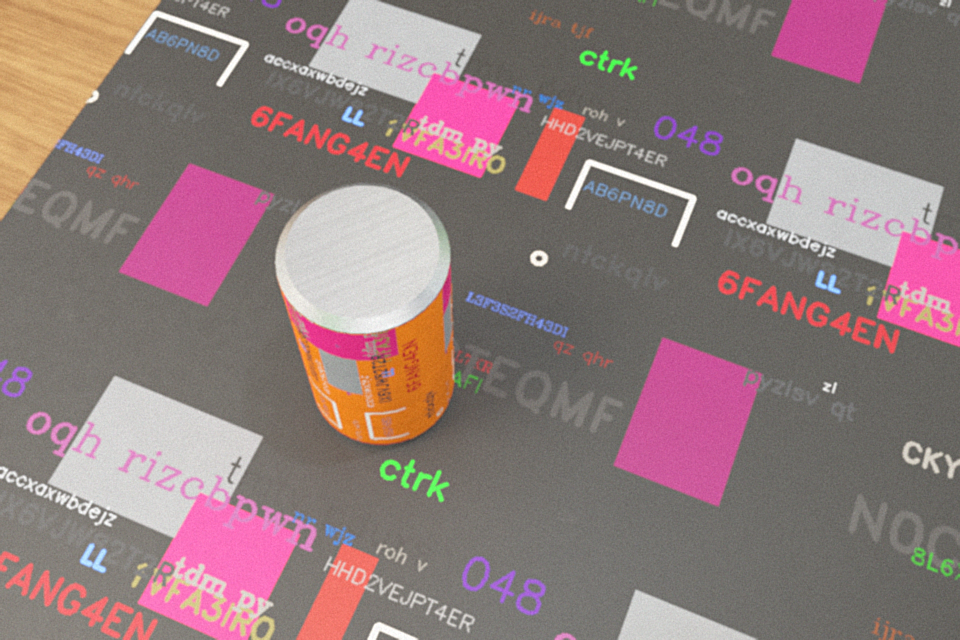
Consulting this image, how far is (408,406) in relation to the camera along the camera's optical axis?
479 mm

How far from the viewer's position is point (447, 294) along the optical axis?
1.423ft

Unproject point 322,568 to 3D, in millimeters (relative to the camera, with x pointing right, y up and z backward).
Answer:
(-69, -108, -489)

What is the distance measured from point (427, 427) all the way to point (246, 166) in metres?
0.178

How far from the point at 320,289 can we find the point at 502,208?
0.597 ft

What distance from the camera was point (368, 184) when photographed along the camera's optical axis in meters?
0.437

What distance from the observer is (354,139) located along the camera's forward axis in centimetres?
59.4

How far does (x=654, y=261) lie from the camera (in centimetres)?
56.1

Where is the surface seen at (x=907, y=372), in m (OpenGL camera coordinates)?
(0.204, -0.025, -0.534)

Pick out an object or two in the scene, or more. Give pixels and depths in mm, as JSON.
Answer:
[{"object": "can", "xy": [371, 309], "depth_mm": 410}]

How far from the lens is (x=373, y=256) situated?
420 millimetres

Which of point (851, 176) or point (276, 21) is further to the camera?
point (276, 21)

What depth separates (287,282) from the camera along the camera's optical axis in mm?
416

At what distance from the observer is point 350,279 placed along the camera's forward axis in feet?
1.362

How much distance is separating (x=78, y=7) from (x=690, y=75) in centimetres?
150.4

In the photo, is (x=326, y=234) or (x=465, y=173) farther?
(x=465, y=173)

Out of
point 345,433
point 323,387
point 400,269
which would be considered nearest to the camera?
point 400,269

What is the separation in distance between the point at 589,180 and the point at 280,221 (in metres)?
0.161
